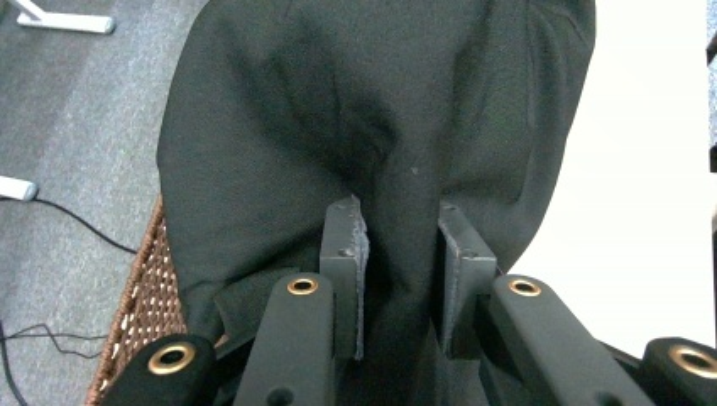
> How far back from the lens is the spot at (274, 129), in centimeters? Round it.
10 centimeters.
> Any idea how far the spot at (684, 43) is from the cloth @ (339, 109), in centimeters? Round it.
50 centimeters.
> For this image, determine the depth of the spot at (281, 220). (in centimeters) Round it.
10 centimeters.
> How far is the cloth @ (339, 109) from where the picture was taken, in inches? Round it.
3 inches.
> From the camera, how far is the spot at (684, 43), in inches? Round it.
16 inches.
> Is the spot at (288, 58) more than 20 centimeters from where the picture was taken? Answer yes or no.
No.
